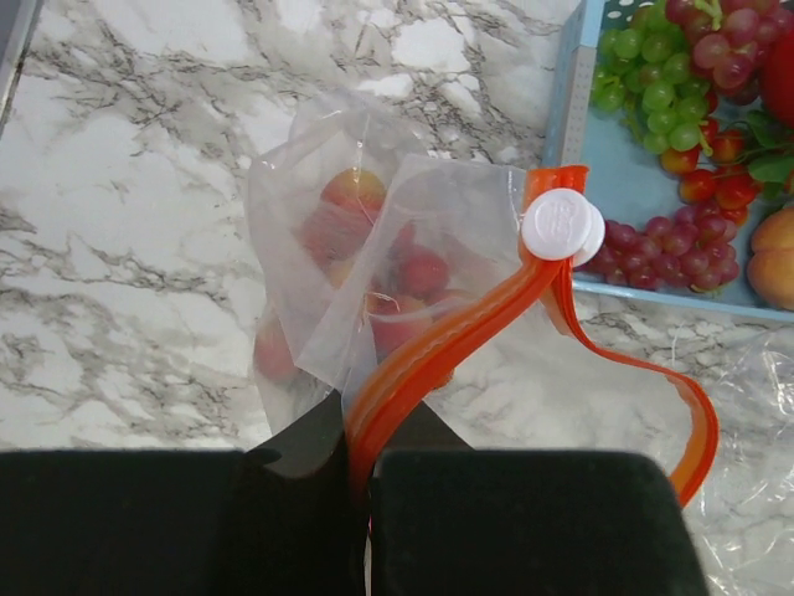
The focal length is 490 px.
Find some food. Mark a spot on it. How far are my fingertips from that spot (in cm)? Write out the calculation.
Where the fingertips would meet: at (378, 365), depth ~ 14.9 cm
Food: at (771, 267), depth ~ 35.5 cm
Forward = object depth - fingertip depth = 35.5 - 14.9 = 20.6 cm
Right of the fingertips ~ 28.0 cm
Down from the fingertips ~ -4.6 cm
Distance = sqrt(forward**2 + right**2 + down**2) = sqrt(20.6**2 + 28.0**2 + (-4.6)**2) = 35.1 cm
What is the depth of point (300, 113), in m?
0.36
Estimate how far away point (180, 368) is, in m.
0.36
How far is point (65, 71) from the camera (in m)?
0.34
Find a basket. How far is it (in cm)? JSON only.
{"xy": [633, 191], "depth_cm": 37.9}
